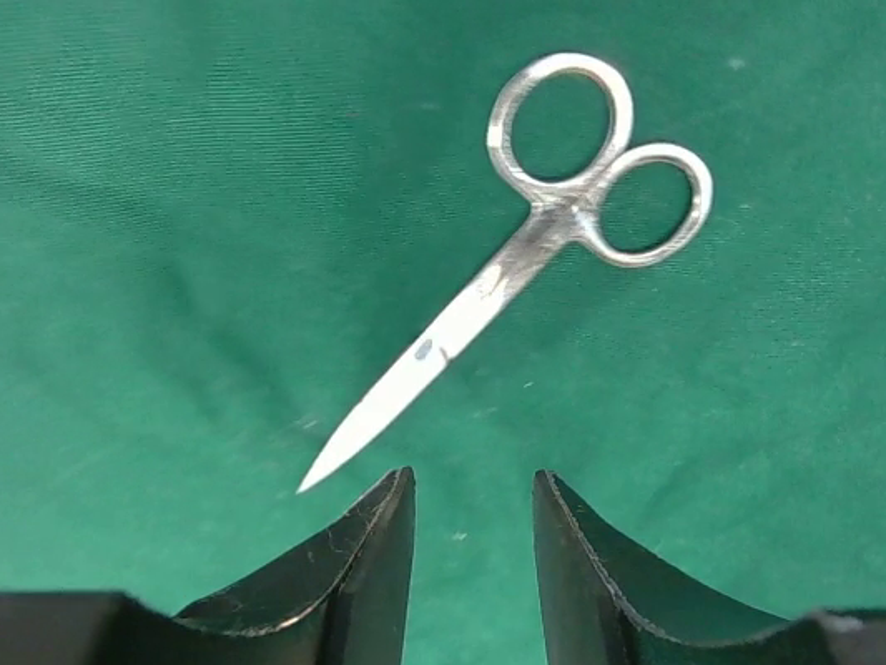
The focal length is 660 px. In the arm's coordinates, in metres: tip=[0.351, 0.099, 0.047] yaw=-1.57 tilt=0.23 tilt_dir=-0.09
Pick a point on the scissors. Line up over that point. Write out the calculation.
Scissors: pixel (562, 216)
Going straight down, the gripper lands at: (470, 398)
Error right in the image ~ 0.021 m
Error up in the image ~ 0.051 m
Image right, in the arm's axes = (cos(yaw), sin(yaw)) = (cos(-1.57), sin(-1.57)) = (0.001, -1.000)
Image up, in the arm's axes = (-sin(yaw), cos(yaw)) = (1.000, 0.001)
Move = error right * image right + error up * image up = 0.021 * (0.001, -1.000) + 0.051 * (1.000, 0.001) = (0.051, -0.021) m
Target = tip + move = (0.351, 0.099) + (0.051, -0.021) = (0.402, 0.078) m
Distance to move = sqrt(0.051**2 + (-0.021)**2) = 0.055 m
Lined up before moving (within 0.02 m)? 0.055 >= 0.02, so no
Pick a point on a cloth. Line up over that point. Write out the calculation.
Cloth: pixel (208, 206)
Going straight down, the gripper lands at: (470, 398)
Error right in the image ~ -0.056 m
Error up in the image ~ 0.055 m
Image right, in the arm's axes = (cos(yaw), sin(yaw)) = (cos(-1.57), sin(-1.57)) = (0.001, -1.000)
Image up, in the arm's axes = (-sin(yaw), cos(yaw)) = (1.000, 0.001)
Move = error right * image right + error up * image up = -0.056 * (0.001, -1.000) + 0.055 * (1.000, 0.001) = (0.055, 0.056) m
Target = tip + move = (0.351, 0.099) + (0.055, 0.056) = (0.406, 0.155) m
Distance to move = sqrt(0.055**2 + 0.056**2) = 0.078 m
Lined up before moving (within 0.02 m)? 0.078 >= 0.02, so no
